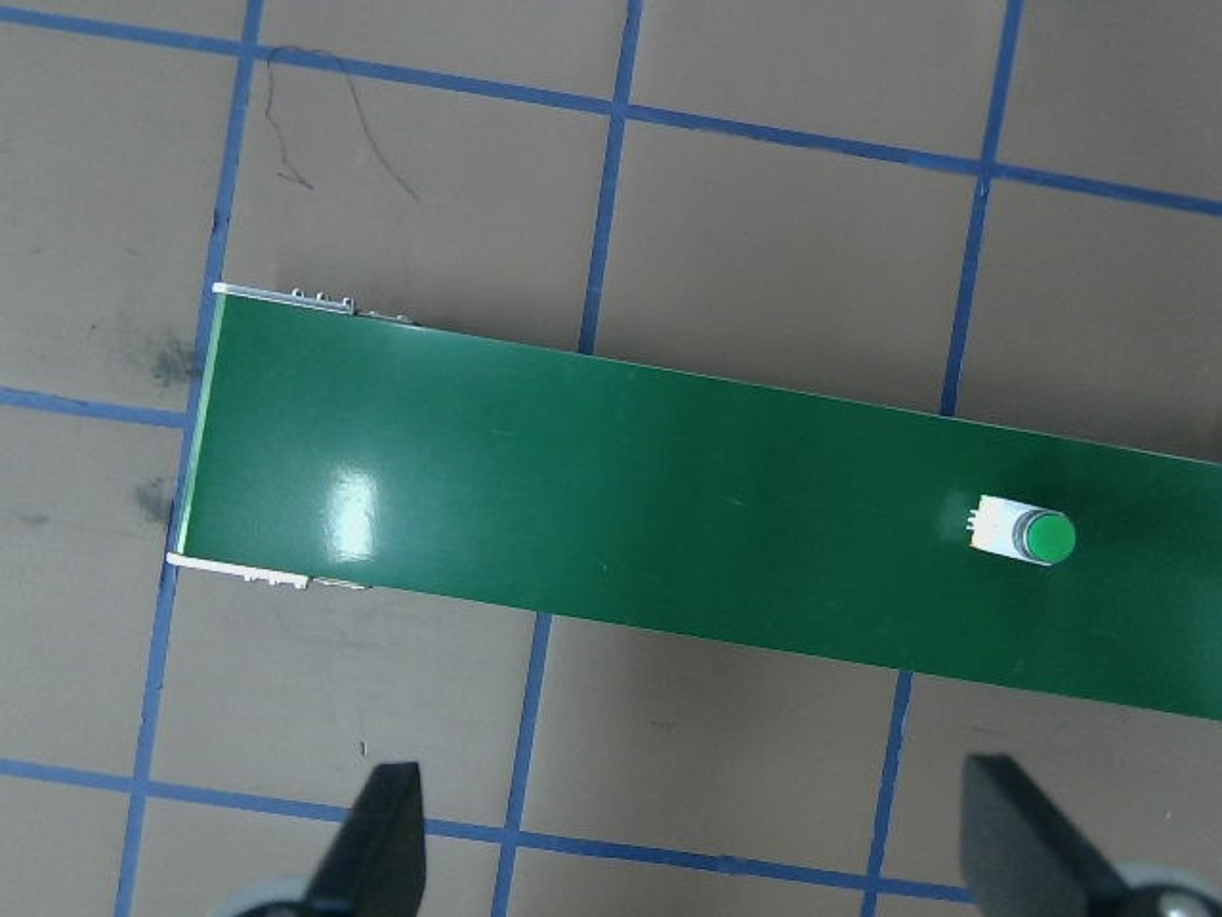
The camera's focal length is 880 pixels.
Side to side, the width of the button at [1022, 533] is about 0.030 m.
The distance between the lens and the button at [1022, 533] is 0.472 m.
